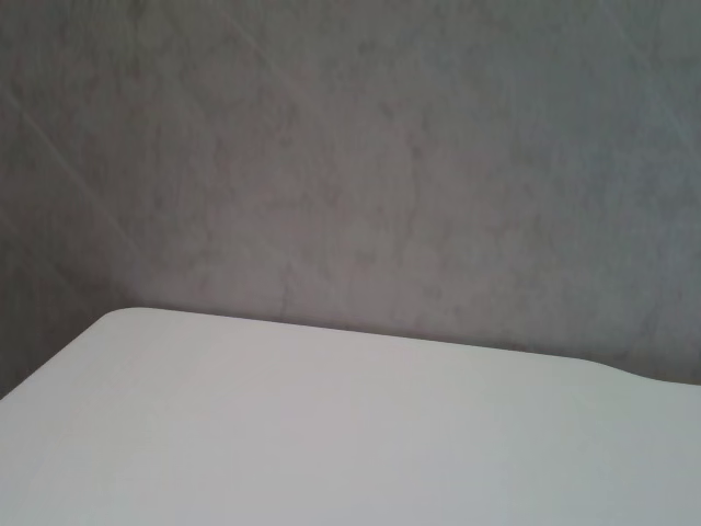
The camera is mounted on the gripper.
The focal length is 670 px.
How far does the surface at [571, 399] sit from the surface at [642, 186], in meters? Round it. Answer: 0.17 meters
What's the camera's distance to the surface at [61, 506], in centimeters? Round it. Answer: 34 centimeters
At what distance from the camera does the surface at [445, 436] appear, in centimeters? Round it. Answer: 44 centimeters
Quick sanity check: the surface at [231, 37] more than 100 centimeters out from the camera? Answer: no
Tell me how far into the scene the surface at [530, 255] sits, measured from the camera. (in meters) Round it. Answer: 0.54 meters
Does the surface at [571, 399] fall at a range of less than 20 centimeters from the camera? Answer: no
